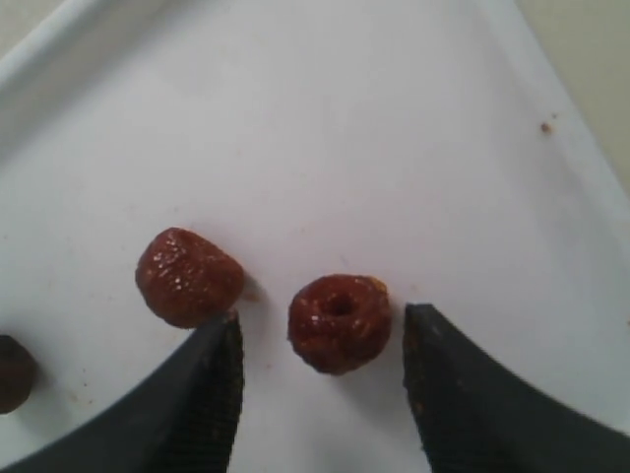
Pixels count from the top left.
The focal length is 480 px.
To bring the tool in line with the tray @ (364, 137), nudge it right.
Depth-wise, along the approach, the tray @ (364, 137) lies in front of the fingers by 0.029 m.
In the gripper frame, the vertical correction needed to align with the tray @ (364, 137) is 0.045 m up.
